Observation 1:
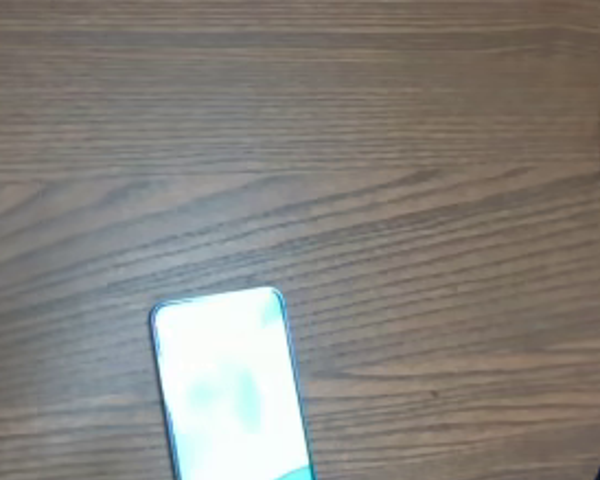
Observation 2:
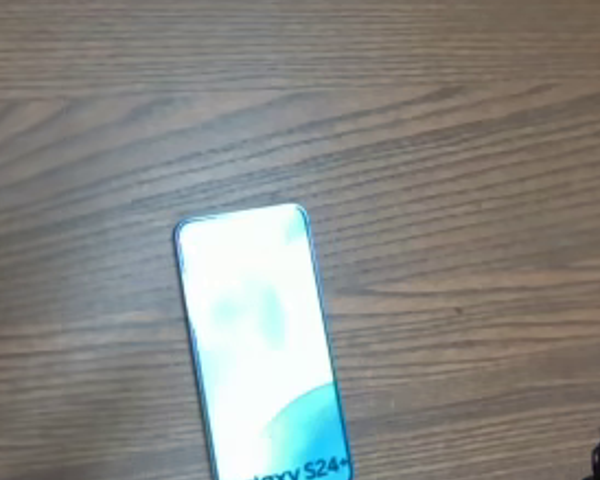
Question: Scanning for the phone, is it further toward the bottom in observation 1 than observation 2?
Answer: Yes.

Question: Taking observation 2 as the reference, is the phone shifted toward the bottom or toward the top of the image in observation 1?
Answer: Toward the bottom.

